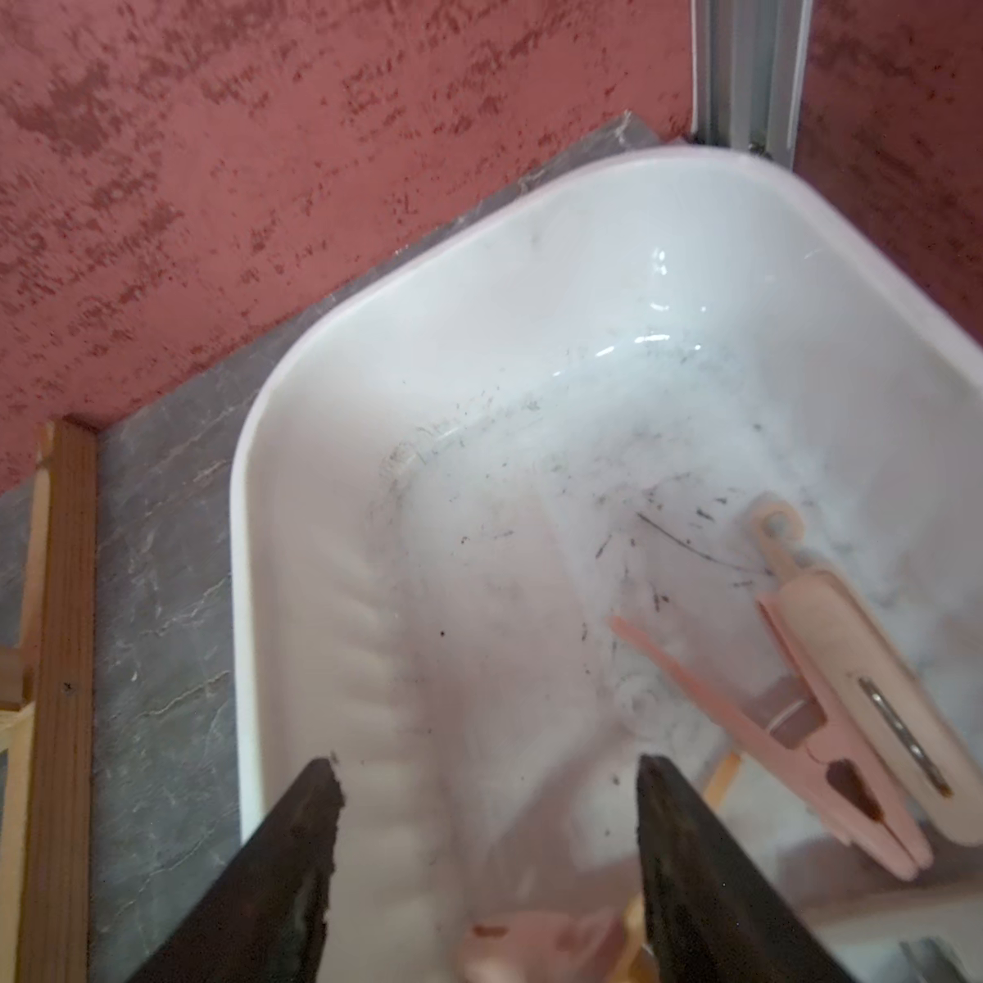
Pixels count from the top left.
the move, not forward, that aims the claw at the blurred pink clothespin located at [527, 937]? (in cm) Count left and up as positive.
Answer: -1.1, -6.4
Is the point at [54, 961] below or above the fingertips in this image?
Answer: below
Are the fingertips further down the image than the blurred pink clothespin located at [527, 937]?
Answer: no
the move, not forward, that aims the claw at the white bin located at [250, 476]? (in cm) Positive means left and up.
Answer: 6.9, 1.6
